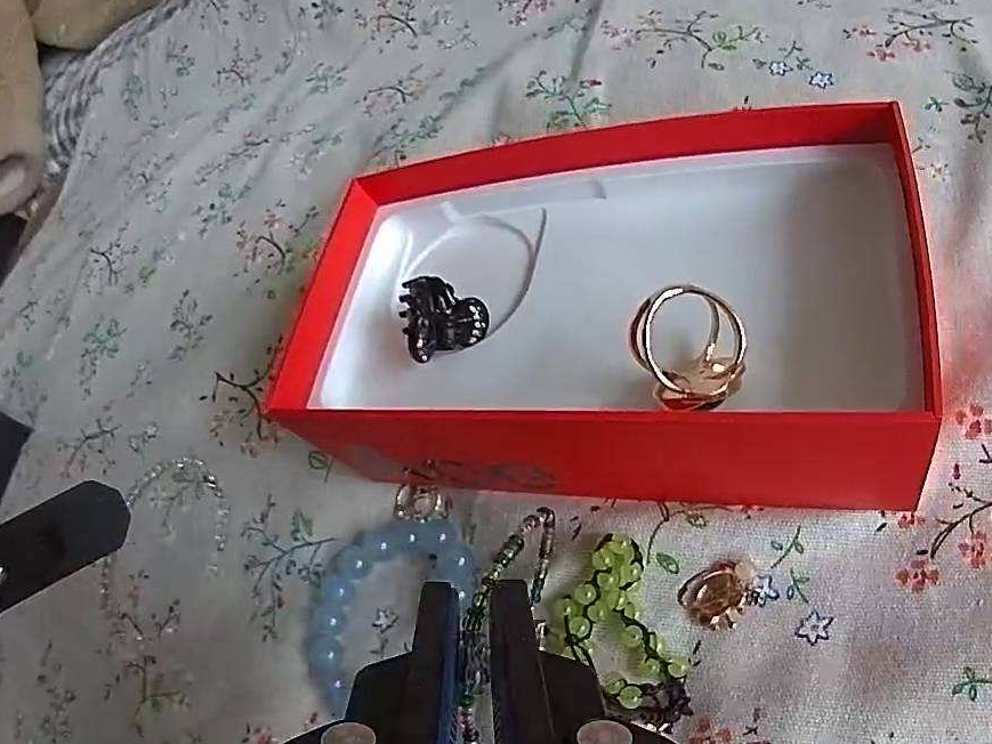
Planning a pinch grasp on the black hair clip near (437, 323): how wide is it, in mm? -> I'd estimate 23 millimetres.
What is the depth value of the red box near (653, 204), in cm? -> Roughly 19.2 centimetres.
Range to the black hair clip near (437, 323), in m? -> I'd say 0.199 metres.
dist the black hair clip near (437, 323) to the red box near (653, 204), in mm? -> Roughly 71 millimetres in a straight line.
